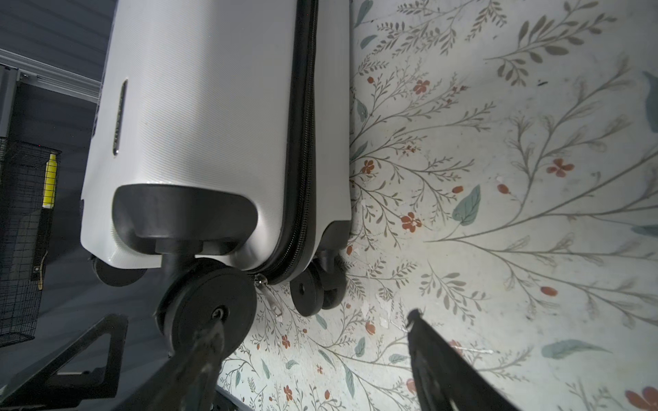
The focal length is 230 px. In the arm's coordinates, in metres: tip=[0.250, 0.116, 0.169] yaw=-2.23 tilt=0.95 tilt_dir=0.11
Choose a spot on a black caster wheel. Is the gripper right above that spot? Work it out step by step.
Black caster wheel: at (218, 294)
Going straight down, the gripper lands at: (435, 281)
Offset right in the image ≈ -0.074 m
Offset up in the image ≈ 0.004 m
Image right, in the arm's axes = (cos(yaw), sin(yaw)) = (cos(-2.23), sin(-2.23)) = (-0.612, -0.790)
Image up, in the arm's axes = (-sin(yaw), cos(yaw)) = (0.790, -0.612)
Move = offset right × image right + offset up × image up = -0.074 × (-0.612, -0.790) + 0.004 × (0.790, -0.612) = (0.048, 0.056) m
New position = tip + move = (0.250, 0.116) + (0.048, 0.056) = (0.298, 0.172) m
Length of the move = √(0.048² + 0.056²) = 0.074 m
Lined up (within 0.02 m)? 0.074 ≥ 0.02, so no
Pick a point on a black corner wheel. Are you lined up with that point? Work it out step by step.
Black corner wheel: at (318, 286)
Going straight down, the gripper lands at: (435, 281)
Offset right in the image ≈ -0.104 m
Offset up in the image ≈ -0.011 m
Image right, in the arm's axes = (cos(yaw), sin(yaw)) = (cos(-2.23), sin(-2.23)) = (-0.612, -0.790)
Image up, in the arm's axes = (-sin(yaw), cos(yaw)) = (0.790, -0.612)
Move = offset right × image right + offset up × image up = -0.104 × (-0.612, -0.790) + (-0.011) × (0.790, -0.612) = (0.055, 0.089) m
New position = tip + move = (0.250, 0.116) + (0.055, 0.089) = (0.305, 0.205) m
Length of the move = √(0.055² + 0.089²) = 0.105 m
Lined up (within 0.02 m)? 0.105 ≥ 0.02, so no
